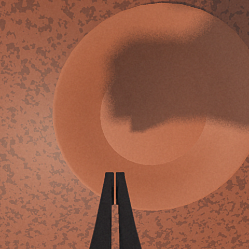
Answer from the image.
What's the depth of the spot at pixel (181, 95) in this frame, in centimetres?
The camera sees the spot at pixel (181, 95) at a depth of 19.6 centimetres.

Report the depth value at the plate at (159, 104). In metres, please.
The plate at (159, 104) sits 0.197 metres from the camera.

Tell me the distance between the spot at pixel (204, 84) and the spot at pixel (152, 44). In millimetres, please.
As the crow flies, the spot at pixel (204, 84) to the spot at pixel (152, 44) is 65 millimetres.

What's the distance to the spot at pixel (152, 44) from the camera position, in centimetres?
The distance between the lens and the spot at pixel (152, 44) is 17.7 centimetres.

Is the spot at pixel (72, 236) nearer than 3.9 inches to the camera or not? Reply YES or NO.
NO.

